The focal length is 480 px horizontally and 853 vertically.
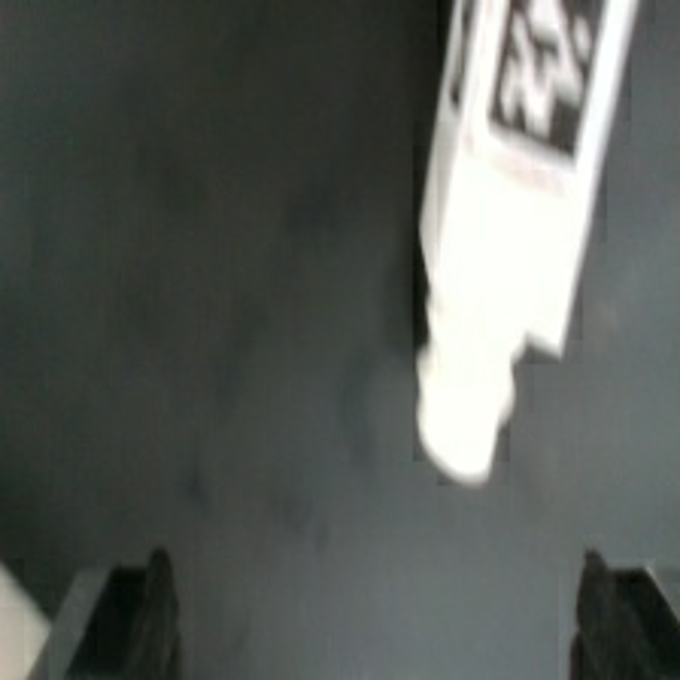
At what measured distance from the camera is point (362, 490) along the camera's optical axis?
0.155 metres

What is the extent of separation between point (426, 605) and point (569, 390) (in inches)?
2.38

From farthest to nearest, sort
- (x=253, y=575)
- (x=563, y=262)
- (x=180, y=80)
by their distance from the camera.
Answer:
(x=253, y=575), (x=180, y=80), (x=563, y=262)

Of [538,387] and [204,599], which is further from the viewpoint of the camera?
[204,599]

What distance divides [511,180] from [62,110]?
0.121 m

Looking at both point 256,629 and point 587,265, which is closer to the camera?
point 587,265

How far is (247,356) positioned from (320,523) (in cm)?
4.0

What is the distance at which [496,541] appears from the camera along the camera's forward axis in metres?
0.156

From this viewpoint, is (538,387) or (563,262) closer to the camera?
(563,262)

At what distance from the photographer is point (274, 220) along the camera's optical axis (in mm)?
139

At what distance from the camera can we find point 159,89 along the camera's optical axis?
0.133 meters

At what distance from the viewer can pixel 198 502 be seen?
159 mm

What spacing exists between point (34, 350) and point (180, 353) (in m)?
0.046

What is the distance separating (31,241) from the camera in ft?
0.471

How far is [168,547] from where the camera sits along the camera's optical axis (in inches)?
6.40

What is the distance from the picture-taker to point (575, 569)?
0.514 ft

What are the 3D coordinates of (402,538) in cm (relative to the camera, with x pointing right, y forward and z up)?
(1.9, 15.7, -3.8)

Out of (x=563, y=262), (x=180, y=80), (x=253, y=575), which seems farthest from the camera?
(x=253, y=575)

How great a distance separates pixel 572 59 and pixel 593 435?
7.6 cm

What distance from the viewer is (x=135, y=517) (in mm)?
161

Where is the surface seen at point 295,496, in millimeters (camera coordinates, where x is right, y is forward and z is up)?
(-16, 157, -30)

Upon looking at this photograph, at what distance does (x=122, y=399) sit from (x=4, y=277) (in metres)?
0.040

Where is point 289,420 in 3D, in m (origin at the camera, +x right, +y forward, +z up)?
(-0.017, 0.151, -0.015)
